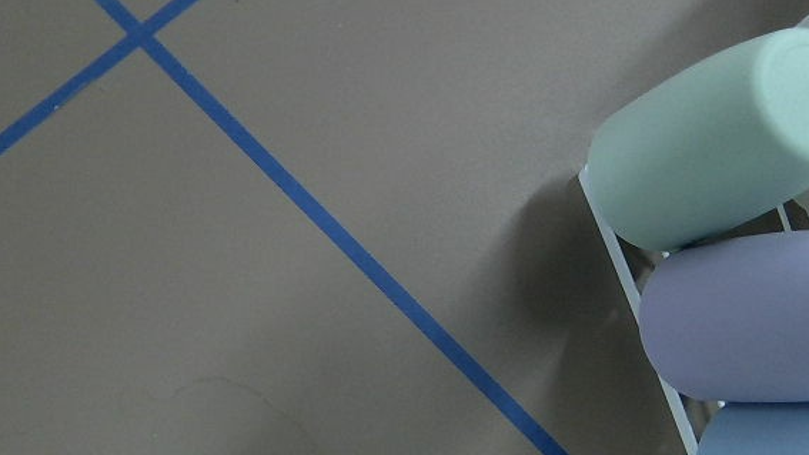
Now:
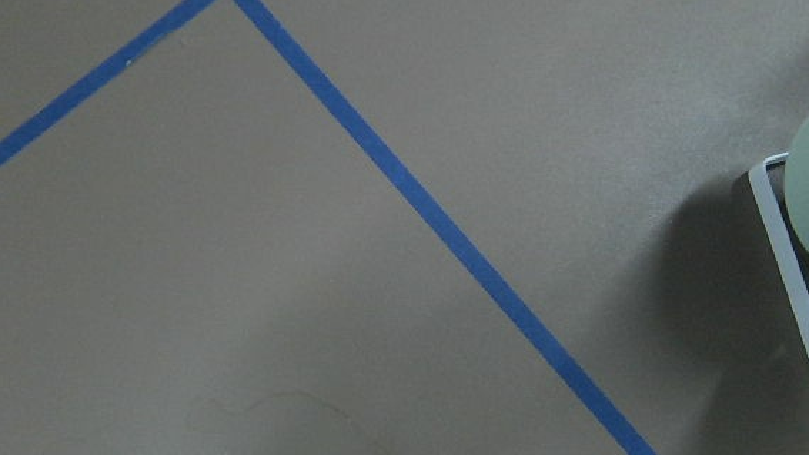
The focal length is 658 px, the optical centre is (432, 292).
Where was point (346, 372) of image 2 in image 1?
[257, 357]
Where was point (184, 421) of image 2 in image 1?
[117, 409]
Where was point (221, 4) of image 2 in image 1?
[136, 57]
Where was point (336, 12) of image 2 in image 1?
[235, 59]
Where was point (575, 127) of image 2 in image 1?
[438, 145]
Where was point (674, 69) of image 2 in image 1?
[515, 95]
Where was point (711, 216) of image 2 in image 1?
[552, 210]
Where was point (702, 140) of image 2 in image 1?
[541, 151]
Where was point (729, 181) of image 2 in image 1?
[564, 182]
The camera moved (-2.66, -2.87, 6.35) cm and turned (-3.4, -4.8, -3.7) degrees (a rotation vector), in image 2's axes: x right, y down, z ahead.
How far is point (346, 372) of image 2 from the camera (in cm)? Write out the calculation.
In image 1: (257, 357)
Lens distortion: small
Without the rotation = (257, 357) rotated by (3.4, 4.8, 3.7) degrees = (313, 308)
Disparity in y = 308 − 372 = -64 px
Pixels from centre = 308 − 292 = 16 px
Depth = (focal length × move down − pixels from centre × move ahead) ÷ disparity = (658 × (-2.87) − 16 × 6.35) ÷ (-64) = (-1888.46 − 101.6) ÷ (-64) = -1990.06 ÷ (-64) = 31.1 cm
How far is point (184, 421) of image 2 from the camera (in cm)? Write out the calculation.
In image 1: (117, 409)
Lens distortion: small
Without the rotation = (117, 409) rotated by (3.4, 4.8, 3.7) degrees = (179, 348)
Disparity in y = 348 − 421 = -73 px
Pixels from centre = 348 − 292 = 56 px
Depth = (focal length × move down − pixels from centre × move ahead) ÷ disparity = (658 × (-2.87) − 56 × 6.35) ÷ (-73) = (-1888.46 − 355.6) ÷ (-73) = -2244.06 ÷ (-73) = 30.7 cm
